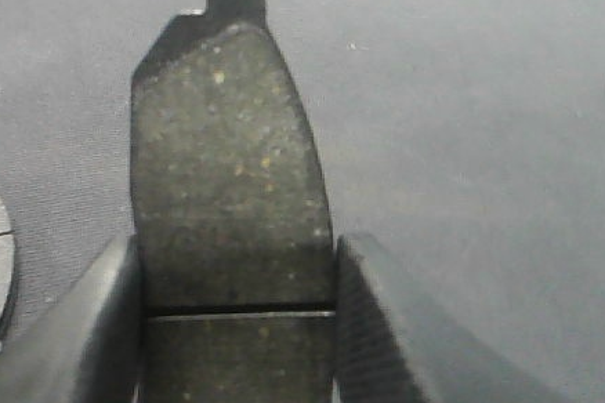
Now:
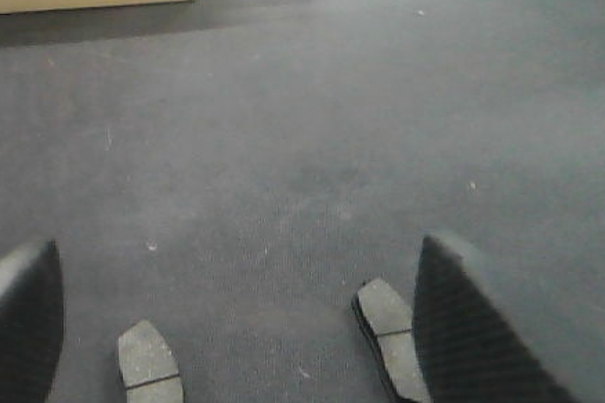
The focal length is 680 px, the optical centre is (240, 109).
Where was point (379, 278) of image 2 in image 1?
hidden
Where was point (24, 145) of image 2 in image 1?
out of view
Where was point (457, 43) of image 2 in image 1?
out of view
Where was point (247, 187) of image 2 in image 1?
[113, 30]
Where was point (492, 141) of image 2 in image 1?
[378, 2]
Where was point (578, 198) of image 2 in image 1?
[452, 66]
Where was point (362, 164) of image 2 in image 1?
hidden
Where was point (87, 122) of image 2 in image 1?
out of view
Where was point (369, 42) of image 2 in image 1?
out of view
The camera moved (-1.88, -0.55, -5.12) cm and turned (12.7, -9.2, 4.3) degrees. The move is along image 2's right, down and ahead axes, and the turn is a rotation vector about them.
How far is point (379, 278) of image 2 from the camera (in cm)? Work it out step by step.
In image 1: hidden, so can't triangulate
Depth ≈ 49.0 cm
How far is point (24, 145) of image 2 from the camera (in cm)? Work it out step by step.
In image 1: out of view, so can't triangulate
Depth ≈ 66.1 cm
